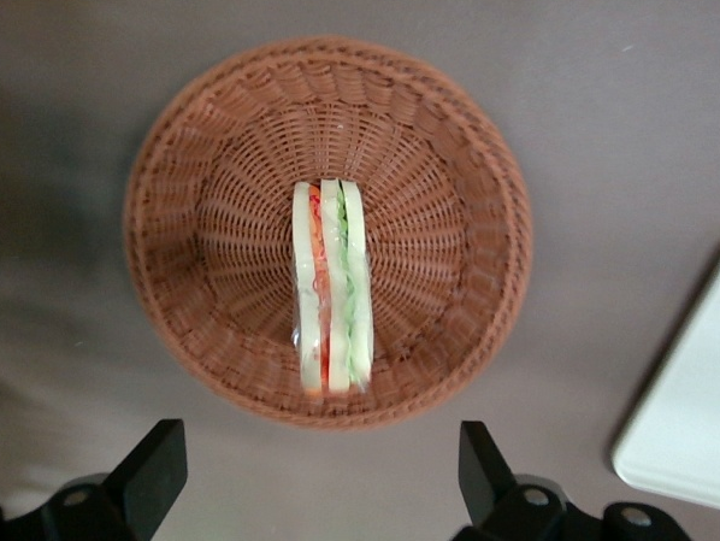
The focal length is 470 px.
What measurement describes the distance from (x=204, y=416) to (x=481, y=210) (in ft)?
1.071

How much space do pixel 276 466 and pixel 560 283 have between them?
0.327 metres

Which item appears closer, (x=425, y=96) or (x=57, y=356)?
(x=425, y=96)

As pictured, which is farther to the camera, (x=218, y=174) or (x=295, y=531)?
(x=295, y=531)

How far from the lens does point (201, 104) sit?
0.311m

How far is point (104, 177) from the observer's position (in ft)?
1.250

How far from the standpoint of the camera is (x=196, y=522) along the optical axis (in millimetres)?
504

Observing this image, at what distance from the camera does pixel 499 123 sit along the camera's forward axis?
35.2 centimetres

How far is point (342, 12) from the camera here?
0.333 m

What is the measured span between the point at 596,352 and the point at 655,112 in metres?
0.200

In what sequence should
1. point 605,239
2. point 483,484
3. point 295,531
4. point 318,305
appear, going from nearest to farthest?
point 483,484 → point 318,305 → point 605,239 → point 295,531

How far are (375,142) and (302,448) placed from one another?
30.4 centimetres

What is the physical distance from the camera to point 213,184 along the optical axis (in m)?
0.366

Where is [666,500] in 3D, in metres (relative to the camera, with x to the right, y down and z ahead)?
(0.307, 0.230, 0.461)

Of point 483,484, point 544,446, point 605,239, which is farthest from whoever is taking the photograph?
point 544,446

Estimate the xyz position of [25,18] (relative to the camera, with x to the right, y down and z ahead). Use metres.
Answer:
(-0.245, -0.184, 0.344)

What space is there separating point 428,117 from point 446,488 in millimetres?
362

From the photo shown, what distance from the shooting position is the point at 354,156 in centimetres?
35.0

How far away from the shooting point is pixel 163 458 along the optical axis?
13.0 cm

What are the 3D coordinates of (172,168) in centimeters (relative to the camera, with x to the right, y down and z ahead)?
(-13.5, -7.4, 33.6)

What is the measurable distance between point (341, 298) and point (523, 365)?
208mm

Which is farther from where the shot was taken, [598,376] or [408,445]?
[408,445]

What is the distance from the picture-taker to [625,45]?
0.330 meters
